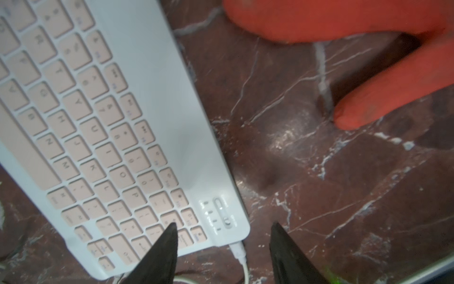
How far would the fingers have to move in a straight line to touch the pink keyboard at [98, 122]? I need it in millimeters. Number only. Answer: 102
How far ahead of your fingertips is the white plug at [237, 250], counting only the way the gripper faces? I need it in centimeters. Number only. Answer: 2
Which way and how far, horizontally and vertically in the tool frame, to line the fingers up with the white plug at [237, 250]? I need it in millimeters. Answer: right: 11; down: 48
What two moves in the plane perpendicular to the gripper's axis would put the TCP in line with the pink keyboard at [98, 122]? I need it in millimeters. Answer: left: 82; up: 51
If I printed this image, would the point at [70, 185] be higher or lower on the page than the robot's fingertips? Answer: higher
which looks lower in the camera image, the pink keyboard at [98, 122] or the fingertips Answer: the fingertips
